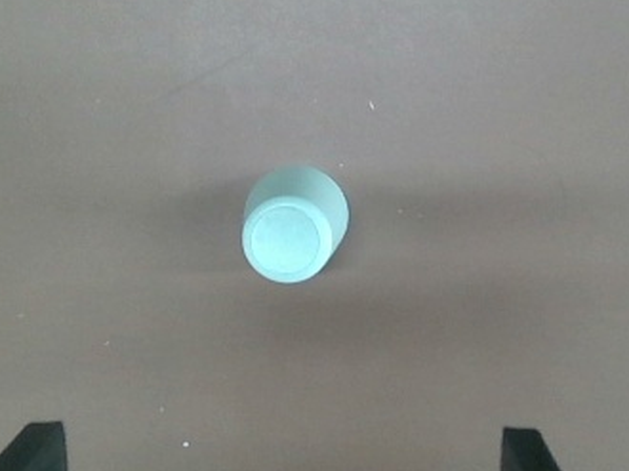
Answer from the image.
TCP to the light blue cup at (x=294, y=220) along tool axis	0.298 m
